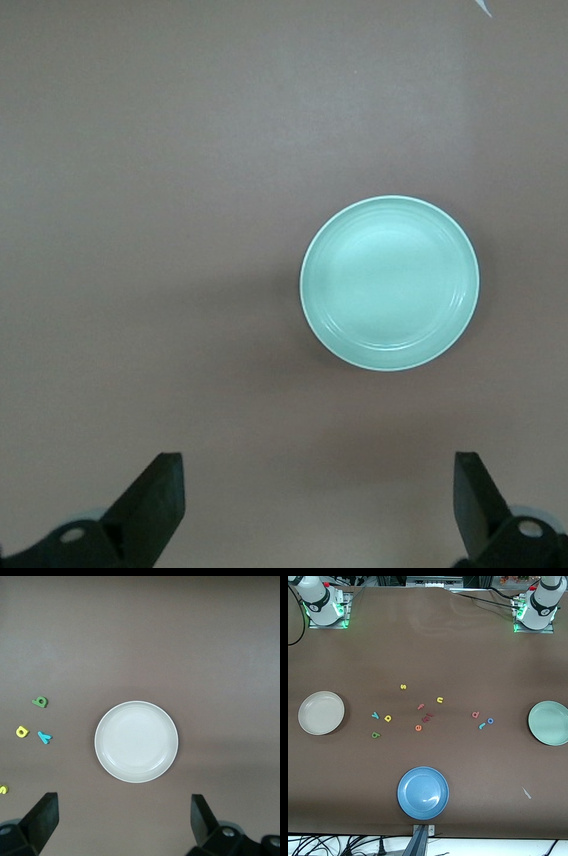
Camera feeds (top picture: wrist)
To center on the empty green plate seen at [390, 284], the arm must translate right.
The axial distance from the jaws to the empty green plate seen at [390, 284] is 36.7 cm.
